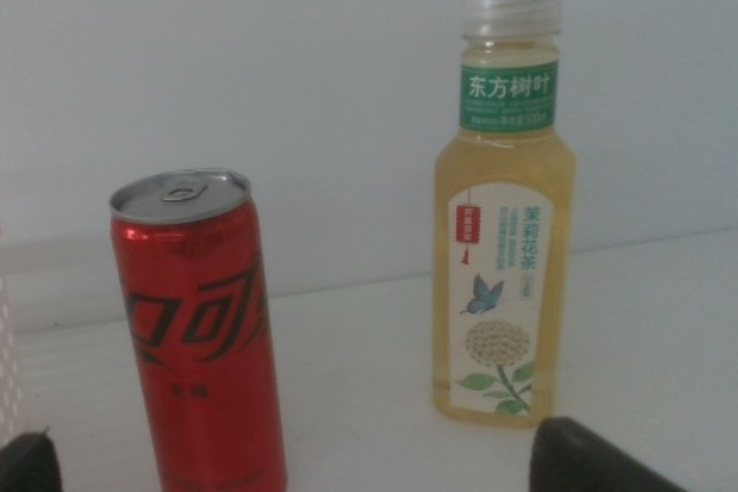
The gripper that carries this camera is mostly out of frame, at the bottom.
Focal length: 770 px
required lateral move for the red can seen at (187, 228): left
approach-axis distance from the gripper tips to the red can (centimetres): 14.9
TCP advance needed to reach the bottle (centimetres): 22.0
the bottle horizontal side vs hand: right
